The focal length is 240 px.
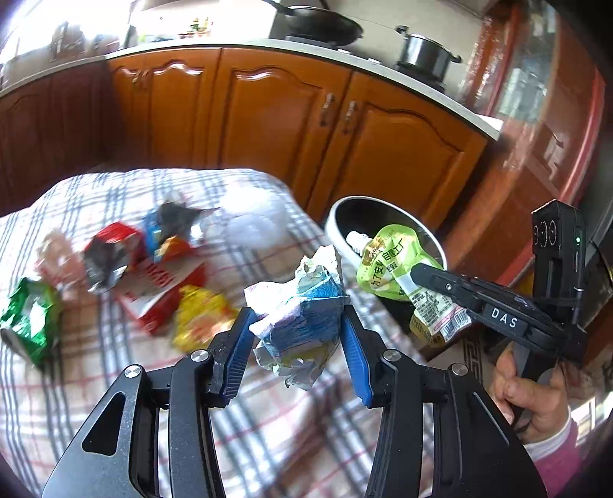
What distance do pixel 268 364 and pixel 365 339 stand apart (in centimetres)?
4.3

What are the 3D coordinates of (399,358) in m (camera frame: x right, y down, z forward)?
(0.037, 0.037, 0.071)

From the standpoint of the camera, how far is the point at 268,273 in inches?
10.02

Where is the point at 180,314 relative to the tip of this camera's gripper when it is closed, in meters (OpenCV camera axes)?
(-0.083, 0.011, 0.024)

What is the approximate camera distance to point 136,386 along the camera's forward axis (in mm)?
53

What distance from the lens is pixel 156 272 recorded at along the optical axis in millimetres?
185

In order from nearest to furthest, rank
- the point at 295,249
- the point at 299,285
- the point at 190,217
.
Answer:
the point at 299,285 < the point at 190,217 < the point at 295,249

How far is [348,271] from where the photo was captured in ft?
0.880

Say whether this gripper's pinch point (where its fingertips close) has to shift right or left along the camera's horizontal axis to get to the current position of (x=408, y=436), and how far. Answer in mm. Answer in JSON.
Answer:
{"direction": "right", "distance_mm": 28}

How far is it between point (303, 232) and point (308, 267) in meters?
0.185

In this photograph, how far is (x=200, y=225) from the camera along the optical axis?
7.44 inches

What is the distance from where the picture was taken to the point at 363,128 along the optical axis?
614 mm

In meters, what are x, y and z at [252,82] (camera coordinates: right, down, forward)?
(-0.139, -0.554, 0.621)

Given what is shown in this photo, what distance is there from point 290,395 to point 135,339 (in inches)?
5.46

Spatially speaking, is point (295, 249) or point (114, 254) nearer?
point (114, 254)

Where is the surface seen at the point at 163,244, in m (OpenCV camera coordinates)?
(-0.113, -0.007, 0.180)

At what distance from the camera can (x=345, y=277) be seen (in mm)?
260

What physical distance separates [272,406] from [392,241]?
16.9cm

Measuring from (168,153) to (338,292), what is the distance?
109.6 centimetres

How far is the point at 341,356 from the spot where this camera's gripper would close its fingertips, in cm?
9.2

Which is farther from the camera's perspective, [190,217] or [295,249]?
[295,249]

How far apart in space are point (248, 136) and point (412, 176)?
563 mm

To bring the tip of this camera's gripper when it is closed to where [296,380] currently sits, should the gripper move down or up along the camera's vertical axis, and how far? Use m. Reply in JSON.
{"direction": "down", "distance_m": 0.027}

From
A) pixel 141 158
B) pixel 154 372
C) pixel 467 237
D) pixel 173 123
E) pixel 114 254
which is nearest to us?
pixel 154 372

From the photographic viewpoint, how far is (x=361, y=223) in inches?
16.40

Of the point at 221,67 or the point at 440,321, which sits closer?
the point at 440,321

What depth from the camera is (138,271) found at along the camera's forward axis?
0.178 metres
